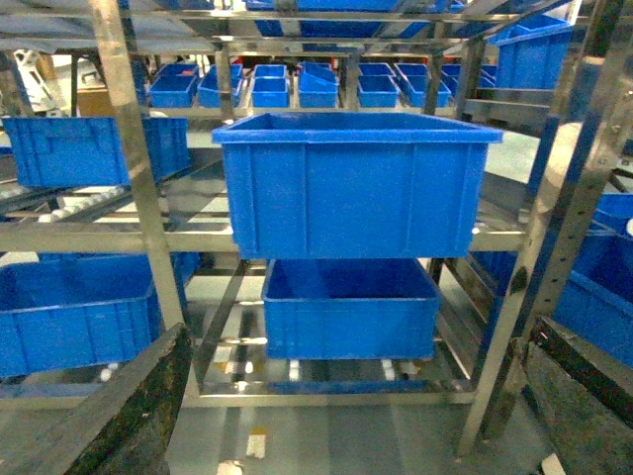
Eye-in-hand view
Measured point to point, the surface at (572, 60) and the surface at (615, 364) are 65.4 centimeters apart.
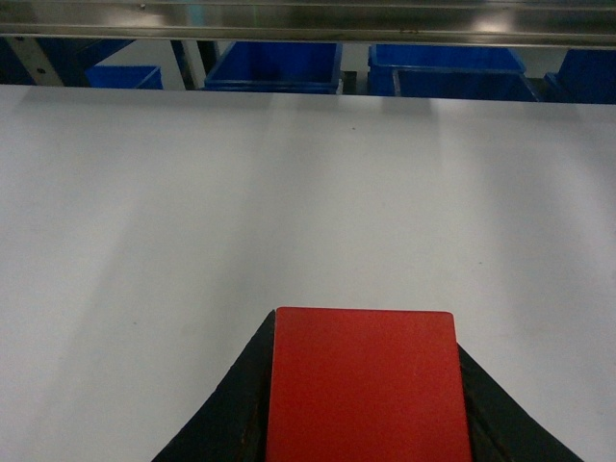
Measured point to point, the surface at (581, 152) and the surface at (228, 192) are 36.7 centimeters apart.
